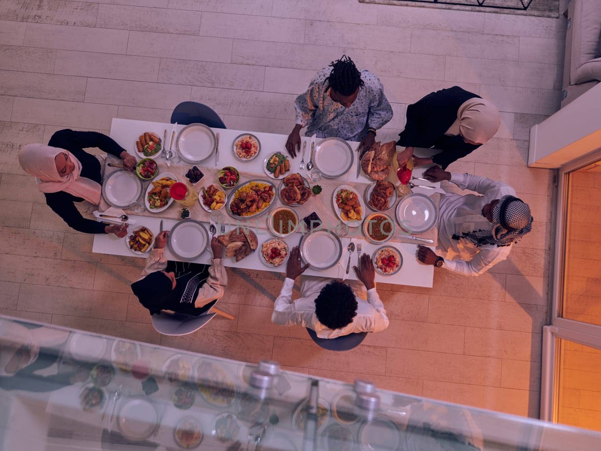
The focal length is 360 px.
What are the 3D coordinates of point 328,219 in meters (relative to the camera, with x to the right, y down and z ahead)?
(0.21, -0.04, 2.62)

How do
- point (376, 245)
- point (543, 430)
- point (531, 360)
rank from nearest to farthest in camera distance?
point (543, 430)
point (376, 245)
point (531, 360)

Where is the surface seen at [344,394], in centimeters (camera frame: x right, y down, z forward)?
(22, 84, 178)

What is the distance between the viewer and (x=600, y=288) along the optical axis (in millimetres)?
2892

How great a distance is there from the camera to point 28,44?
3879 mm

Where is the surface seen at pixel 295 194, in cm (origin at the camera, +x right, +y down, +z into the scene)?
(-4, -22, 257)

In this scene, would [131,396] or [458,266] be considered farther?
[458,266]

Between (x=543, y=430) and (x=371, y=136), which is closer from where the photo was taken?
(x=543, y=430)

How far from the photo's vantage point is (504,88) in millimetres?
3593

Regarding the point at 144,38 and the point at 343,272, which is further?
the point at 144,38

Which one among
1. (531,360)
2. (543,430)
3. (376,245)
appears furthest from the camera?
(531,360)

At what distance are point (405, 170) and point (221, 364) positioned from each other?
172cm

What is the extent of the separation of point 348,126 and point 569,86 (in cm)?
228

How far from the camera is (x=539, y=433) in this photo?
5.48 ft

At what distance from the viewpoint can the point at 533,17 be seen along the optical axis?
11.9 feet

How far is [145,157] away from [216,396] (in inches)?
70.2

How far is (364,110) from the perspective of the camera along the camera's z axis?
2777 mm

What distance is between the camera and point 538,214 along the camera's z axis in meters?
3.44

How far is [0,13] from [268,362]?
4682mm

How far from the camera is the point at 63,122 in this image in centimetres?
377

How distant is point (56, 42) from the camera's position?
387 cm

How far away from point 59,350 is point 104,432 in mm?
471

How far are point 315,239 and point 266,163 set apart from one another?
667 millimetres
